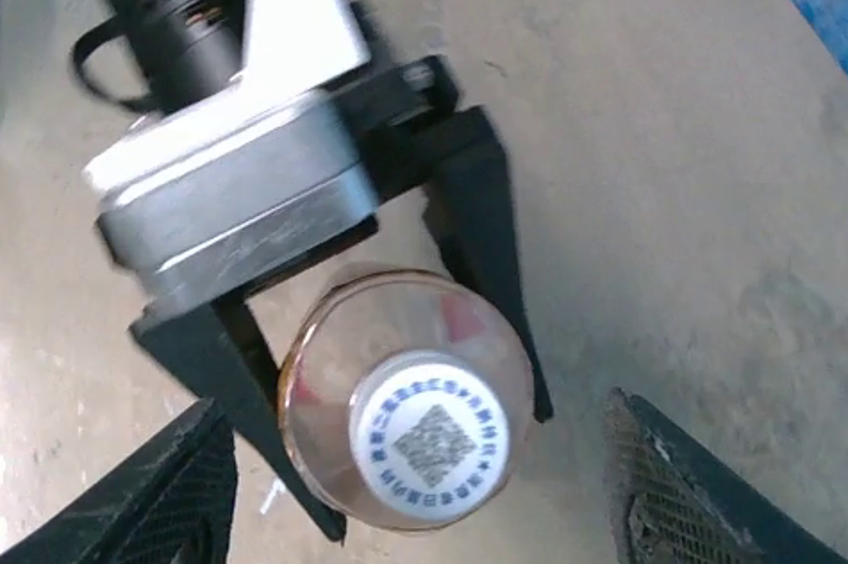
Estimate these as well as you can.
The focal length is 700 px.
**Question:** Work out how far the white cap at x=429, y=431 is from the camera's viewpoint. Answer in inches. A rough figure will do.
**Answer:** 5 in

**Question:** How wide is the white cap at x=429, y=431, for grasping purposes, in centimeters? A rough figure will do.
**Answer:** 3 cm

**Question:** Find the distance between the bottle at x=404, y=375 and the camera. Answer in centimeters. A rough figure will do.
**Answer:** 13 cm

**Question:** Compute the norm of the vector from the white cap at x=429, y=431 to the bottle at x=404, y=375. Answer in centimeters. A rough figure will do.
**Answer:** 1 cm

